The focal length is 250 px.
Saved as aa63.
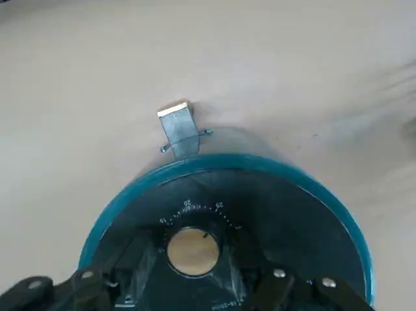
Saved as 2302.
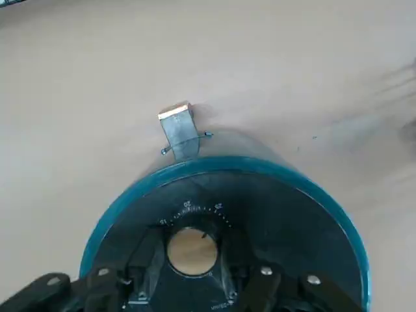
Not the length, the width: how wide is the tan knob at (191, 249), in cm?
3.0
